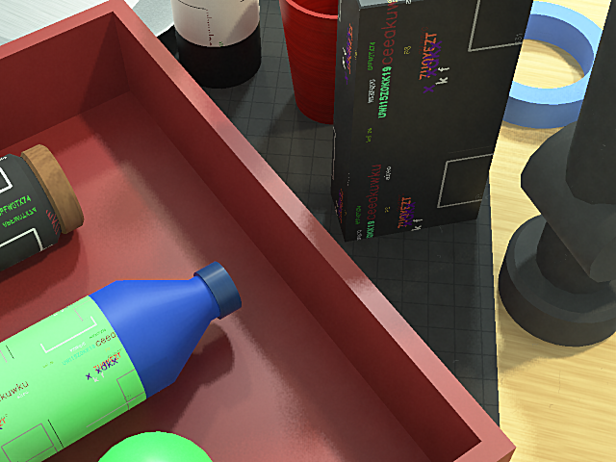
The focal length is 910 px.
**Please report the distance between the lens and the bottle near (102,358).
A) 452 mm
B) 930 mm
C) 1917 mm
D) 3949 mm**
A) 452 mm

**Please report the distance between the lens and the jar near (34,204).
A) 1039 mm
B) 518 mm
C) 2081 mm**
B) 518 mm

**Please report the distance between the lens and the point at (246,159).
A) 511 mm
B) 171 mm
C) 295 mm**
A) 511 mm

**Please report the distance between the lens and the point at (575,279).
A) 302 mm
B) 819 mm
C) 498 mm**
C) 498 mm

